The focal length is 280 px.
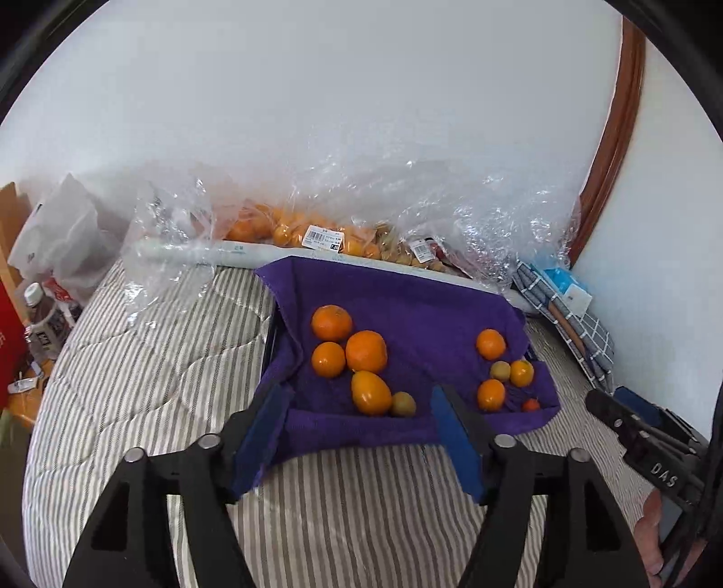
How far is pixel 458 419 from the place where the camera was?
8.4 cm

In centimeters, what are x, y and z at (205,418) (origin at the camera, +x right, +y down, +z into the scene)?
(-12.7, 8.8, 19.8)

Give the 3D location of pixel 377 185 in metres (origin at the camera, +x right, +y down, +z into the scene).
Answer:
(0.033, -0.207, 0.415)

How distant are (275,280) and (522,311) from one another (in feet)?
1.199

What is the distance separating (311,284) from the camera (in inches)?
12.83

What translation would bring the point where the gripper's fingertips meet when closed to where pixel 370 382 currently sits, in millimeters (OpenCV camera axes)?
(12, 24, 100)

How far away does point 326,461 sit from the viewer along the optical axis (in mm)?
201

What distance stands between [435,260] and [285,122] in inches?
13.02

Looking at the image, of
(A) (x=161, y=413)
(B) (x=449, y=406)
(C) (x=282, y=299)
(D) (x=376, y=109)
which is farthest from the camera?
(D) (x=376, y=109)

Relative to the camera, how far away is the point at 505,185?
34.3 centimetres

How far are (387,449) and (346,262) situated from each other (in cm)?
22.9

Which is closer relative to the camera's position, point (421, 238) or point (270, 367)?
point (270, 367)

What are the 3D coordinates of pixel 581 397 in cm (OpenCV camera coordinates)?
(36.0, 13.4, 32.1)

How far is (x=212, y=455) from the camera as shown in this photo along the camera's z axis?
65mm

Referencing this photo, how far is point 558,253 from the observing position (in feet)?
1.063

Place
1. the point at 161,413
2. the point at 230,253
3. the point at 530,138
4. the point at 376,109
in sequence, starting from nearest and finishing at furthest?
the point at 161,413 → the point at 230,253 → the point at 376,109 → the point at 530,138

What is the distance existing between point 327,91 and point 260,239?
0.260 metres

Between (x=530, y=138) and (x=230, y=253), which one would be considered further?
(x=530, y=138)

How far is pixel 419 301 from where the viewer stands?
0.365 metres

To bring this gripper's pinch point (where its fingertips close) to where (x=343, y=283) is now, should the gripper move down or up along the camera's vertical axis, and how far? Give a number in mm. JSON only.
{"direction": "up", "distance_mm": 71}

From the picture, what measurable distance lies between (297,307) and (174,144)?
0.371 meters

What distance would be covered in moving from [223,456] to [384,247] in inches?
15.36

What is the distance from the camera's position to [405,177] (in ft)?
1.367

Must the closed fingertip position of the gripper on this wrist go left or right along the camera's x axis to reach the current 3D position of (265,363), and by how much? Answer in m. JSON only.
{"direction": "left", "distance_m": 0.074}

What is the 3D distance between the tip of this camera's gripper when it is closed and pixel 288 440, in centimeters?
9.5

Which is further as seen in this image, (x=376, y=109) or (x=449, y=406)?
(x=376, y=109)

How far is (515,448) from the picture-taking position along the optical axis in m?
0.067
